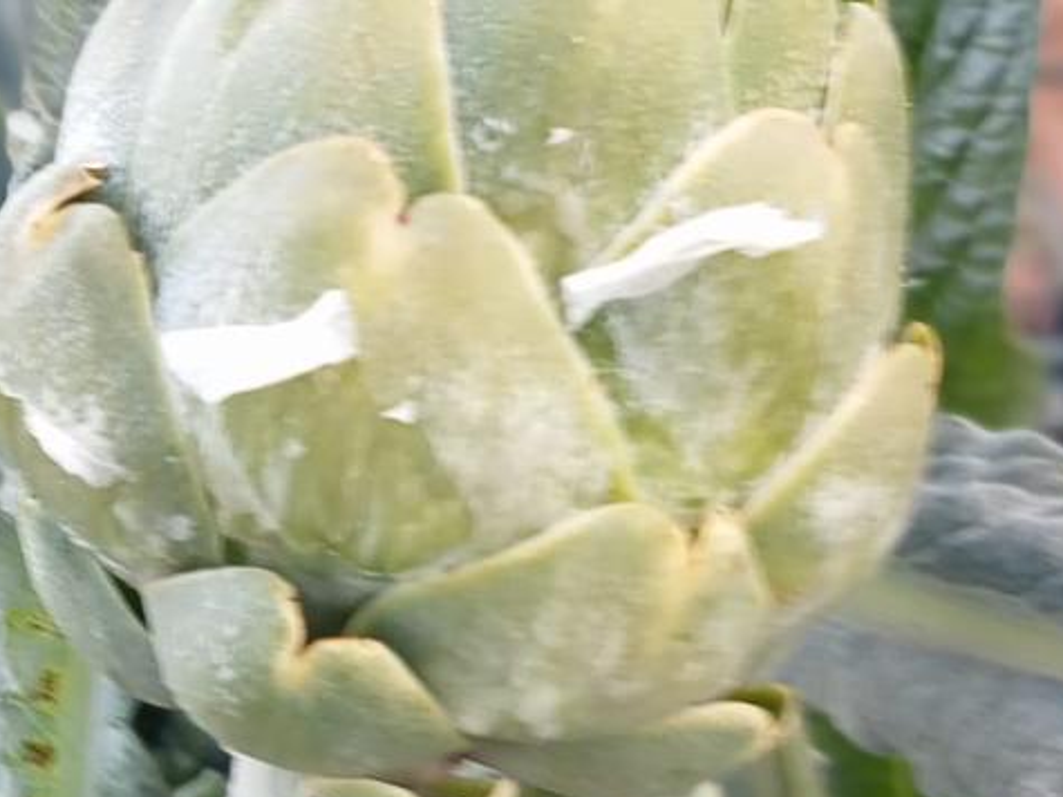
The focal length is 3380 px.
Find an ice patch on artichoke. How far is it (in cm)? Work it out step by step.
Position in the image: (683, 256)
Edge pixels: (560, 298), (815, 222)
Apparent span = sqrt((815 - 560)^2 + (298 - 222)^2) = 266 px
Real span ≈ 2.5 cm
Distance from the camera = focal length * real span / apparent span = 3380 * 2.5 / 266 = 31.8 cm
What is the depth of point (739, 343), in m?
0.316
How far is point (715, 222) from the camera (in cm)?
31.2
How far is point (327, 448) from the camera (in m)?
0.314
